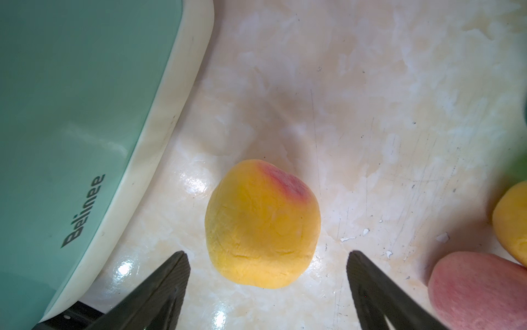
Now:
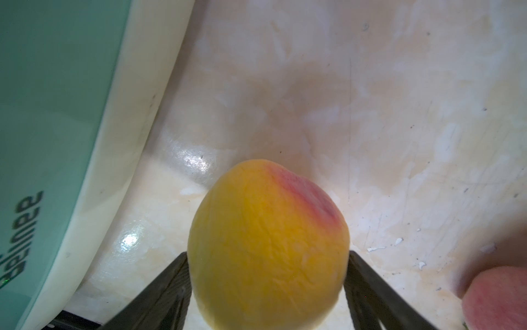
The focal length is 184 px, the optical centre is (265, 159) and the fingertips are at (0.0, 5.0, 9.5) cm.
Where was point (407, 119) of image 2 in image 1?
[357, 131]
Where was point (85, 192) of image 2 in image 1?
[124, 182]
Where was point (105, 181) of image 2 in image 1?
[136, 176]
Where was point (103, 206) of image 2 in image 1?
[132, 196]
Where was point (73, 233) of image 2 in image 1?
[110, 215]
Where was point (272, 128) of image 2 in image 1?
[258, 139]
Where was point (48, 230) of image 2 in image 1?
[99, 206]
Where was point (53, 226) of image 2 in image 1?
[102, 204]
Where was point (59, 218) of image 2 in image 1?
[106, 199]
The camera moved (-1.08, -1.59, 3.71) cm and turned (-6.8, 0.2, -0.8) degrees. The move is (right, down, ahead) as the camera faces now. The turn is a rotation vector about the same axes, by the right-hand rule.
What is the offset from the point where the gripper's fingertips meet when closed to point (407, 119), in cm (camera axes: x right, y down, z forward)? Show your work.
Match in image 1: (357, 131)
Lens distortion: small
Corrected for the turn = (357, 131) rotated by (6.8, -0.2, 0.8) degrees = (359, 110)
Parallax in x = 359 - 407 = -48 px
Pixels from centre = 359 - 265 = 94 px
Depth = (focal length × move right - pixels from centre × move ahead) / parallax = (184 × (-1.08) - 94 × 3.71) / (-48) = (-198.72 - 348.74) / (-48) = -547.46 / (-48) = 11.4 cm
Right of the camera ≈ 8.8 cm
Down from the camera ≈ -2.3 cm
From the fingertips = (right, down, depth) - fingertips = (8.8, -2.3, 11.4) - (0.0, 5.0, 9.5) = (8.8, -7.3, 1.9) cm
Between the fingers? no
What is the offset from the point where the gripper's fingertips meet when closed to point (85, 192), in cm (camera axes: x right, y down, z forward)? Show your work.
Match in image 1: (124, 182)
Lens distortion: small
Corrected for the turn = (124, 182) rotated by (6.8, -0.2, 0.8) degrees = (124, 158)
Parallax in x = 124 - 85 = 39 px
Pixels from centre = 124 - 265 = -141 px
Depth = (focal length × move right - pixels from centre × move ahead) / parallax = (184 × (-1.08) - (-141) × 3.71) / 39 = (-198.72 - (-523.11)) / 39 = 324.39 / 39 = 8.3 cm
Right of the camera = (x - centre x) × depth / focal length = (85 - 265) × 8.3 / 184 = -8.1 cm
Down from the camera = (y - centre y) × depth / focal length = (192 - 159) × 8.3 / 184 = 1.5 cm
From the fingertips = (right, down, depth) - fingertips = (-8.1, 1.5, 8.3) - (0.0, 5.0, 9.5) = (-8.1, -3.5, -1.2) cm
Between the fingers? no
